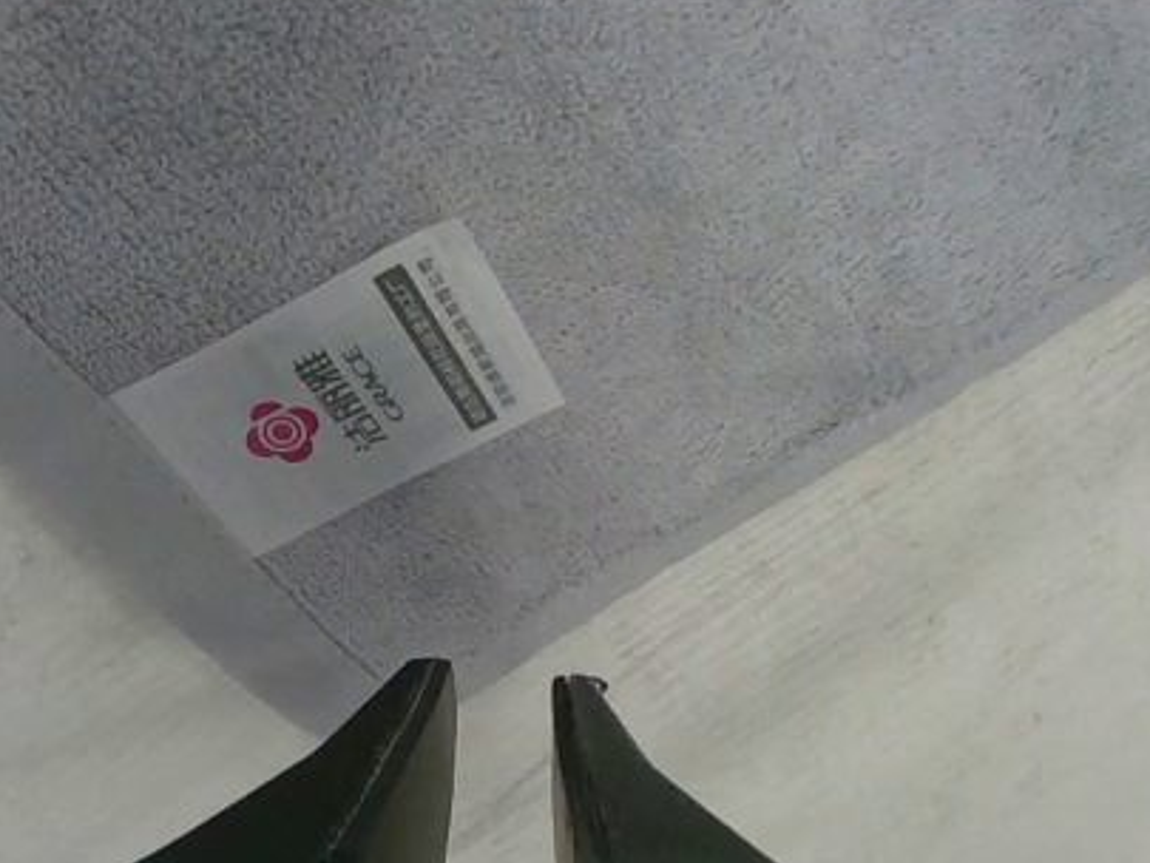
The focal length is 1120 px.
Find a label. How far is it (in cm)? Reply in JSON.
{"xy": [401, 367], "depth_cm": 14.9}
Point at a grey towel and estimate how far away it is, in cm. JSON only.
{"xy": [785, 143], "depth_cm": 15.0}
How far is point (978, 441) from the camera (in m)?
0.19
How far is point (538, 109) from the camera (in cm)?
13.8
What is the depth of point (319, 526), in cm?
15.7
